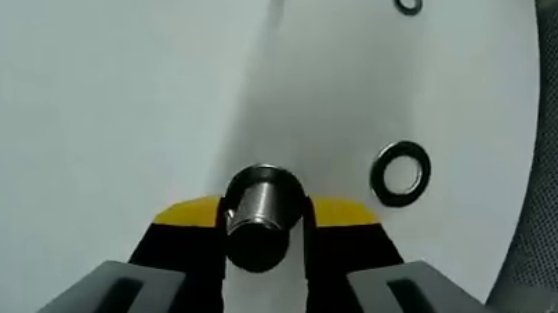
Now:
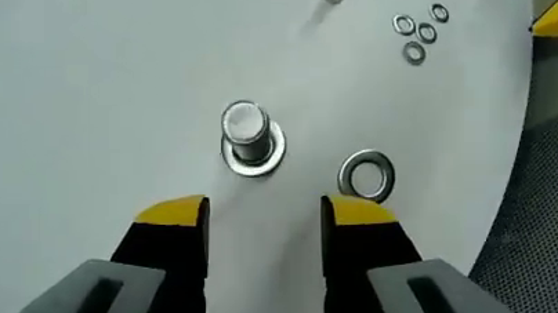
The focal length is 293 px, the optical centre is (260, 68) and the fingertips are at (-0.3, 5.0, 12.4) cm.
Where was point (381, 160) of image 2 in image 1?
[415, 151]
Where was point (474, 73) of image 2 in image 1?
out of view
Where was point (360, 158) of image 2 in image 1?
[392, 153]
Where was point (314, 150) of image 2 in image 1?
[338, 150]
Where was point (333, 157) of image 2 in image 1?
[362, 157]
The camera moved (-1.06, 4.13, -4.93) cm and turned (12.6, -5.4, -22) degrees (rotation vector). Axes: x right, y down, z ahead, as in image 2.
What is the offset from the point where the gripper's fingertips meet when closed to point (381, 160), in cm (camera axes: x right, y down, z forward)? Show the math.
In image 1: (415, 151)
Lens distortion: large, but it mostly cancels out here
Without the rotation = (415, 151) rotated by (-12.6, 5.4, 22) degrees = (409, 302)
Disparity in y = 302 - 160 = 142 px
Pixels from centre = 302 - 68 = 234 px
Depth = (focal length * move down - pixels from centre * move ahead) / disparity = (293 * 4.13 - 234 * (-4.93)) / 142 = (1210.09 - (-1153.62)) / 142 = 2363.71 / 142 = 16.6 cm
Right of the camera ~ 7.6 cm
Down from the camera ~ 5.8 cm
From the fingertips = (right, down, depth) - fingertips = (7.6, 5.8, 16.6) - (-0.3, 5.0, 12.4) = (7.9, 0.8, 4.2) cm
Between the fingers? no
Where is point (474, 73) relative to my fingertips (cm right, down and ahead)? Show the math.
In image 1: out of view, so can't triangulate
Depth by eye ~ 18.8 cm
Right of the camera ~ 17.1 cm
Down from the camera ~ 0.4 cm
From the fingertips = (right, down, depth) - fingertips = (17.1, 0.4, 18.8) - (-0.3, 5.0, 12.4) = (17.4, -4.6, 6.4) cm
Between the fingers? no
